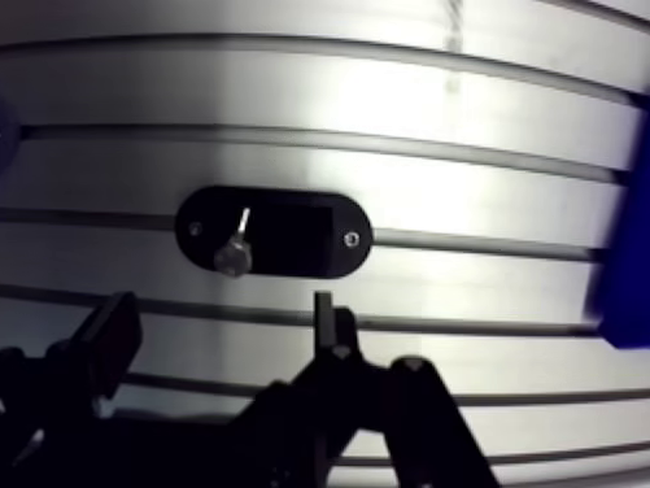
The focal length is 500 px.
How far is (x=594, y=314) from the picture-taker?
28.4cm

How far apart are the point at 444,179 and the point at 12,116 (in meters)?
0.251

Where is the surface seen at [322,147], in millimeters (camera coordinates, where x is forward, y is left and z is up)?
(260, 1, 51)

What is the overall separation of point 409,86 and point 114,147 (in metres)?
0.163

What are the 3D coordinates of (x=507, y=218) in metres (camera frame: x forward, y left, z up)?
(0.269, -0.104, 0.015)

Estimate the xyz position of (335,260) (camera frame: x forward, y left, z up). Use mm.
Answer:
(257, -5, -8)

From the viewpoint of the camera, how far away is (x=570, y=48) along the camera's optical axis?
24.7 centimetres

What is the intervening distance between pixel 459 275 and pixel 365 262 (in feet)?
0.182

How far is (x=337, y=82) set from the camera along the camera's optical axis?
0.250m

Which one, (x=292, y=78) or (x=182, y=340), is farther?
(x=182, y=340)

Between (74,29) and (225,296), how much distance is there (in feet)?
0.586

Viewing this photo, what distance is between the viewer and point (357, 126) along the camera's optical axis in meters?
0.255

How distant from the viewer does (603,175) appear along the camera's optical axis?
0.892ft

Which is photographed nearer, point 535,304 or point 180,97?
point 180,97

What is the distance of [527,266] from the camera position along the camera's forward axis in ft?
0.906

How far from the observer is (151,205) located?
0.262 m

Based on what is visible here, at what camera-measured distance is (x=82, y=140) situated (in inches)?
9.94

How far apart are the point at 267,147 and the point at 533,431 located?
254 mm

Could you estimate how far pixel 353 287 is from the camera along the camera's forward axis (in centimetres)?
27.5

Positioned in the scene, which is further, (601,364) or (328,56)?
(601,364)

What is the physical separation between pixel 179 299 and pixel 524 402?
23.1cm
